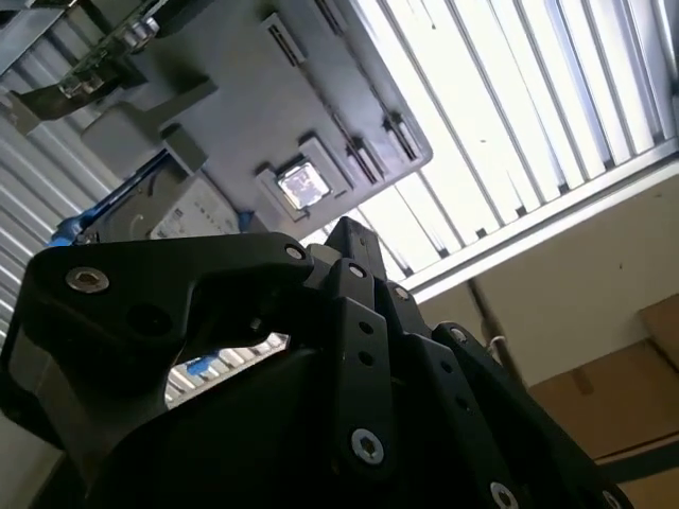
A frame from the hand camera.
Query: Find which of the spot at pixel (396, 135) and the spot at pixel (591, 481) lies farther from the camera.
[1] the spot at pixel (591, 481)
[2] the spot at pixel (396, 135)
Result: [2]
Query: the depth at the spot at pixel (94, 421)?
[1] 6.3 centimeters
[2] 12.6 centimeters
[3] 25.4 centimeters
Result: [1]
Query: What's the z-distance of the spot at pixel (602, 288) from the camera?
[1] 139.4 centimeters
[2] 87.8 centimeters
Result: [1]
